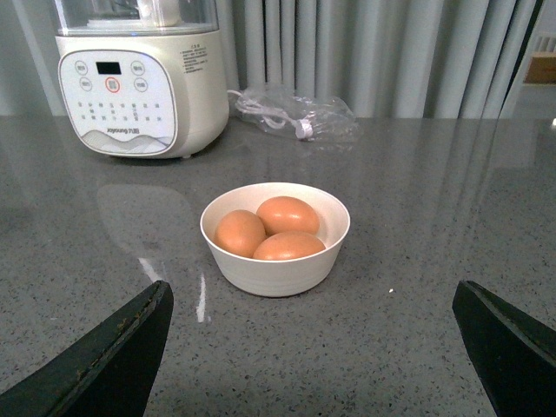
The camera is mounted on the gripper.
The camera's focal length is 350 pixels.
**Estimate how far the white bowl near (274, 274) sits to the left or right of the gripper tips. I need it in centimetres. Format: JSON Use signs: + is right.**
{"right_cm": -1.2}

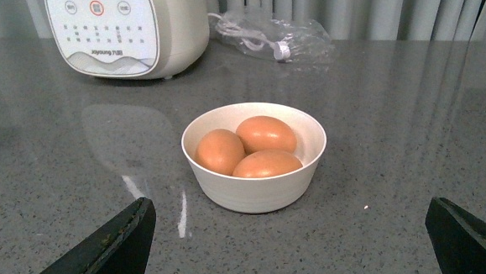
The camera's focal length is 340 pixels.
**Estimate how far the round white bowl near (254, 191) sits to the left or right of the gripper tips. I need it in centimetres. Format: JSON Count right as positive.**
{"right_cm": -1.1}

